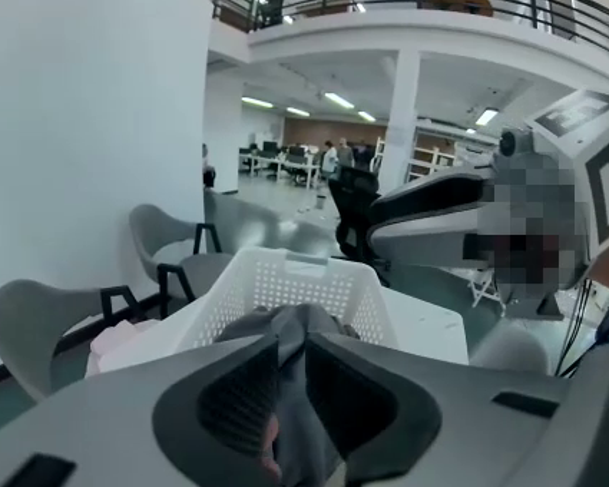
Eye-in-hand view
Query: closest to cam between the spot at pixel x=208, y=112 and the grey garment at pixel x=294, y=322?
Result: The grey garment at pixel x=294, y=322.
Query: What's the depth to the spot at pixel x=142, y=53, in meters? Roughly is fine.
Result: ~0.66 metres.
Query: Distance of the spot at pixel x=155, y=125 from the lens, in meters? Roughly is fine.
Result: ~0.90 metres.
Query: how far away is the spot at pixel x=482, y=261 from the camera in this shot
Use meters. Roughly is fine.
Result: ~0.10 metres.
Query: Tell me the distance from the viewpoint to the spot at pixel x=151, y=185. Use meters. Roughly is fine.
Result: ~1.01 metres.
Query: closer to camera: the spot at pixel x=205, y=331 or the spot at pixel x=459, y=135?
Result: The spot at pixel x=205, y=331.
